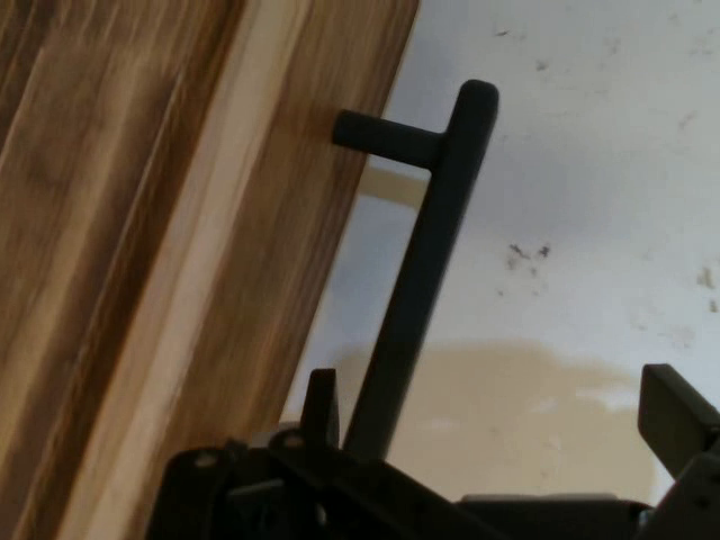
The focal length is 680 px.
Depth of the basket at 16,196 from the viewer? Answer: I'd need a view that shows the basket, and this one doesn't.
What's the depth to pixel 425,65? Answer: about 320mm
